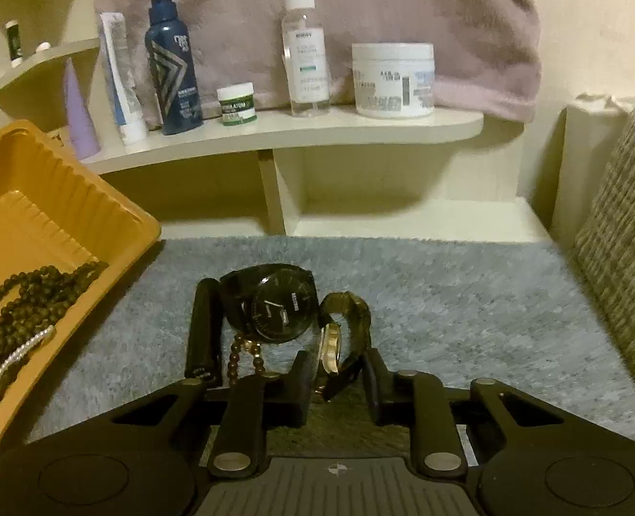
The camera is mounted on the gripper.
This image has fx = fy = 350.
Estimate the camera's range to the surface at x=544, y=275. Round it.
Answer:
23 cm
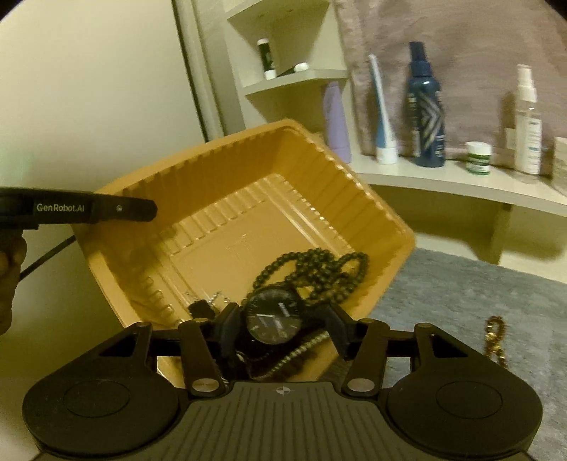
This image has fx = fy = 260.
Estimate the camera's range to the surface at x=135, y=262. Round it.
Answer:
21 cm
